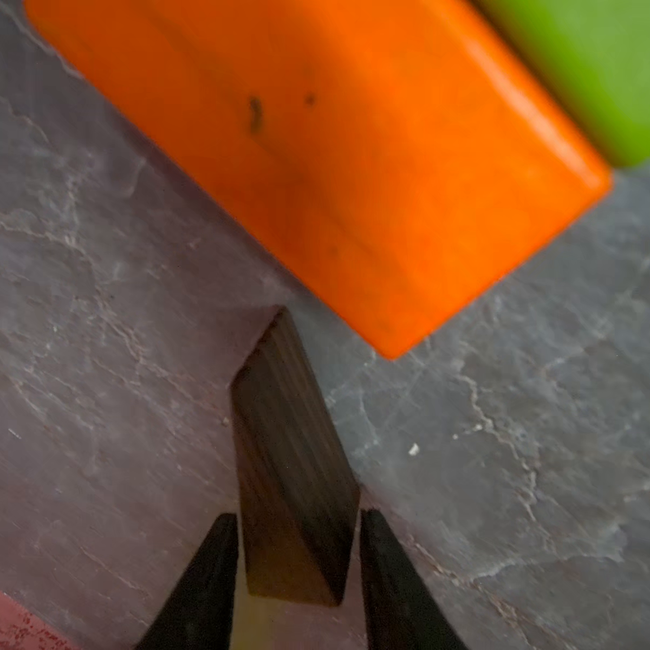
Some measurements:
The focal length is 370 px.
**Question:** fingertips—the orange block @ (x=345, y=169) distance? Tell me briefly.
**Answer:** The straight-line distance between the gripper tips and the orange block @ (x=345, y=169) is 8.7 cm.

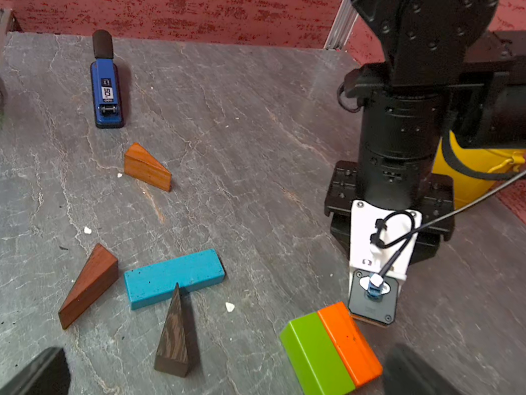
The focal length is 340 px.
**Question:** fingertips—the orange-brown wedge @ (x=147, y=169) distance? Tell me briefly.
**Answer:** The straight-line distance between the gripper tips and the orange-brown wedge @ (x=147, y=169) is 30.8 cm.

